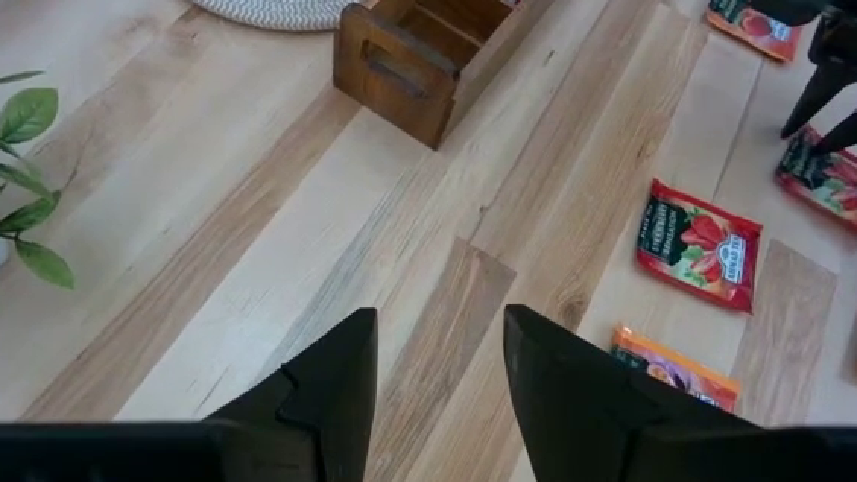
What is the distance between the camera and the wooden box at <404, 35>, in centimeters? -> 24.9 cm
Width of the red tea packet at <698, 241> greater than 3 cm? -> Yes
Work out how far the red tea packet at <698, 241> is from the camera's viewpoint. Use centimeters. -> 29.9 cm
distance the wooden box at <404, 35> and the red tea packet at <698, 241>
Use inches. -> 8.4 in
